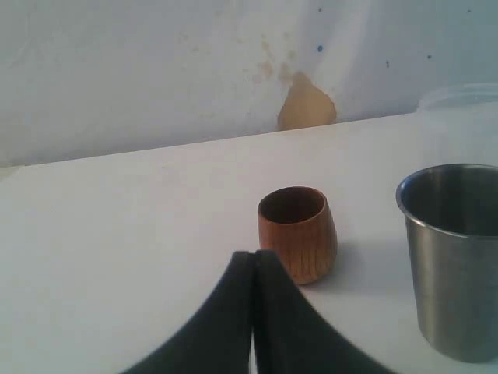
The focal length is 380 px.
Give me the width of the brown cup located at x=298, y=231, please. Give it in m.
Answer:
0.070 meters
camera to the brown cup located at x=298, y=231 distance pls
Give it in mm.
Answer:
322 millimeters
